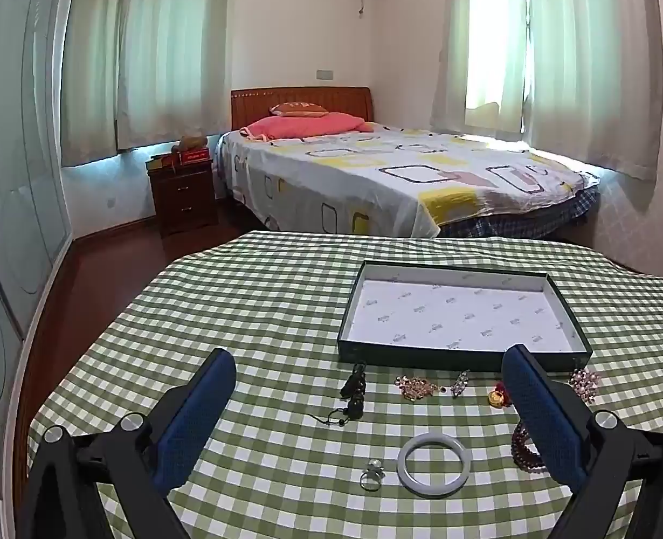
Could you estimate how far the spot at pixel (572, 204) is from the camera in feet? 4.2
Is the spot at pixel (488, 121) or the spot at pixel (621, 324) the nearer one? spot at pixel (621, 324)
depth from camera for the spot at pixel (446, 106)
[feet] 6.9
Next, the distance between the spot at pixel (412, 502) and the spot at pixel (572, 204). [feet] 5.3
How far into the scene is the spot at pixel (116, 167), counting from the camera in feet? 6.6
